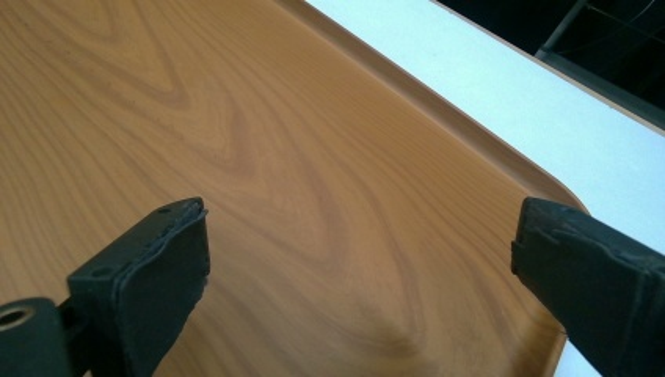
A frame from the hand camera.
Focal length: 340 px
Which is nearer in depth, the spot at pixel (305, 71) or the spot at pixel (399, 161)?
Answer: Between the spot at pixel (305, 71) and the spot at pixel (399, 161), the one closer to the camera is the spot at pixel (399, 161).
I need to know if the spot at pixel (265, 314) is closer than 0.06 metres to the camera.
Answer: no
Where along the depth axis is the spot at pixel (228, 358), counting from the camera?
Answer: Along the camera's viewing axis, the spot at pixel (228, 358) is 0.096 metres out.
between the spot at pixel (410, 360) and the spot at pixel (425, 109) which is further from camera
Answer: In this photo, of the spot at pixel (410, 360) and the spot at pixel (425, 109), the more distant one is the spot at pixel (425, 109).
